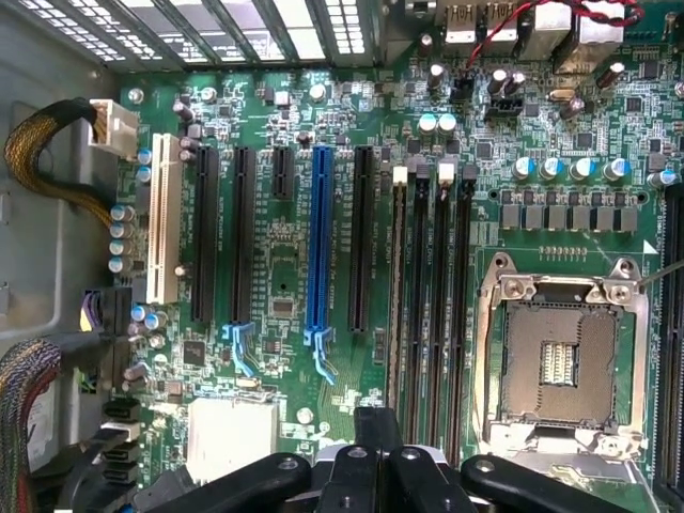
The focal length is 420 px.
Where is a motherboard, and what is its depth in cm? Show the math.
Pixel: (419, 237)
Edge pixels: (112, 230), (667, 259)
Apparent span = sqrt((667 - 112)^2 + (259 - 230)^2) = 556 px
True span ≈ 27.4 cm
Depth = focal length * true span / apparent span = 420 * 27.4 / 556 = 20.7 cm
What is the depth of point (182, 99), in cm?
22.4
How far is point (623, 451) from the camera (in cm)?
19.2
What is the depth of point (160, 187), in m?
0.21
